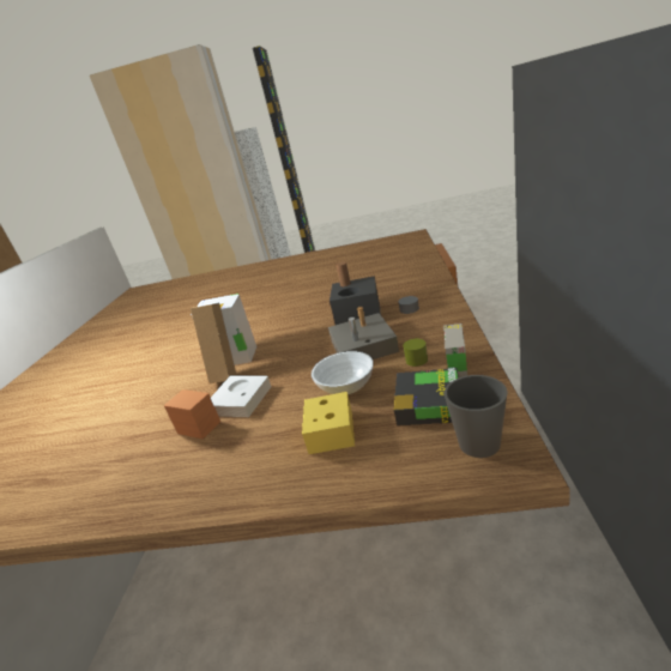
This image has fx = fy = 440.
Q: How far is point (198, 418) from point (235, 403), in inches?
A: approx. 2.6 inches
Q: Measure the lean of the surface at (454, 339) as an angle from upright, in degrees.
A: approx. 90°
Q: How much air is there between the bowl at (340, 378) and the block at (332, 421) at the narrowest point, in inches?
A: approx. 0.7 inches
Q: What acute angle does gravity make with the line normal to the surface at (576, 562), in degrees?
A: approx. 0°
